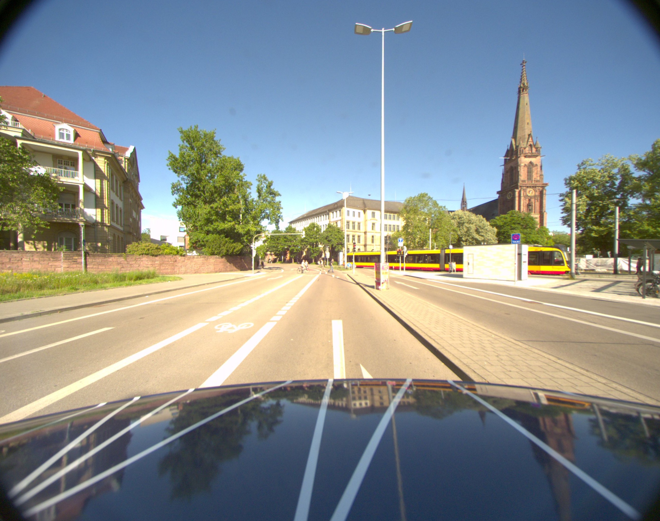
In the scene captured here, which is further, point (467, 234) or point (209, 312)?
point (467, 234)

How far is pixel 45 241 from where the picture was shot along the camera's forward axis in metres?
27.0

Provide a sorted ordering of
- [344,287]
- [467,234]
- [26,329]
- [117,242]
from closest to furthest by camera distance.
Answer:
[26,329] → [344,287] → [117,242] → [467,234]

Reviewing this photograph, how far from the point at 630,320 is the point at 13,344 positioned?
15764 millimetres

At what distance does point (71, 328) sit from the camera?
640 cm

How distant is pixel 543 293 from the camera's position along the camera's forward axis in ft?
38.3

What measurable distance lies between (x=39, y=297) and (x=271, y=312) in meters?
10.7

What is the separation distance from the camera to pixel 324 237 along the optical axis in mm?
68802

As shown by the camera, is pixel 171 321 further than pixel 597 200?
No

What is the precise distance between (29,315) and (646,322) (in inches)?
734

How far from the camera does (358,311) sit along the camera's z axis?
24.7 ft

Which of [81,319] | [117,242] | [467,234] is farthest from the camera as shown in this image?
[467,234]

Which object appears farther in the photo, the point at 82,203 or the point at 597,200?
the point at 597,200

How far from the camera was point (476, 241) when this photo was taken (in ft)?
223

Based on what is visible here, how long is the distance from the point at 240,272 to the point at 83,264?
1507 cm

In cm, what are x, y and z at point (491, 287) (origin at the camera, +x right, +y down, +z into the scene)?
(994, 151, 1442)

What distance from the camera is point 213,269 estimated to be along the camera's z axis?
29940 millimetres

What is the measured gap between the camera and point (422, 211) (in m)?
63.0

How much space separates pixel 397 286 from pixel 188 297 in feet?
38.4

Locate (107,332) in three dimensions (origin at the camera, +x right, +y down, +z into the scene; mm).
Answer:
(-5653, 1764, 5857)

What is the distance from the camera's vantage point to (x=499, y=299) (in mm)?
10052

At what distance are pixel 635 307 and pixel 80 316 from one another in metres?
19.5

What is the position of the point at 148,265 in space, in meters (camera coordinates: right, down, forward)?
(-18.61, 0.22, 23.58)
